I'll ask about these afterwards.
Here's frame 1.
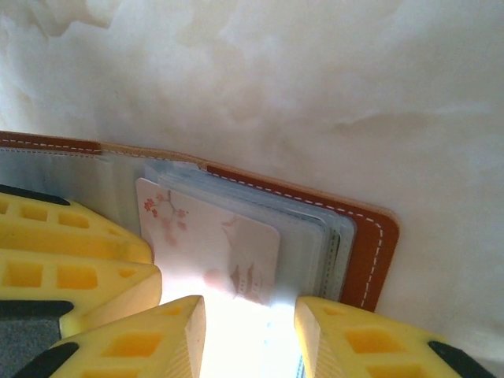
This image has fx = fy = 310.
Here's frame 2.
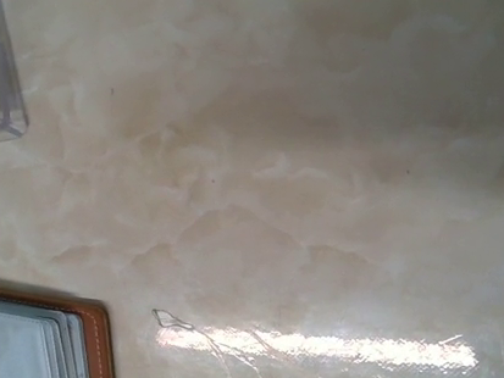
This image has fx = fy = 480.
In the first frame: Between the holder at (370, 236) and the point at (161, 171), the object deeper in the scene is the point at (161, 171).
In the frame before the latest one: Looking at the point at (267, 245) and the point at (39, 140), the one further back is the point at (39, 140).
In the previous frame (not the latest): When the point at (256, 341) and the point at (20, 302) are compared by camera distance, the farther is the point at (256, 341).
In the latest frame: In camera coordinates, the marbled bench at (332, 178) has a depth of 0.15m.
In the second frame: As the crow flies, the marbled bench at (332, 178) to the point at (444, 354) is 0.07m.
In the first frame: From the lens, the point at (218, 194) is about 0.09m away.
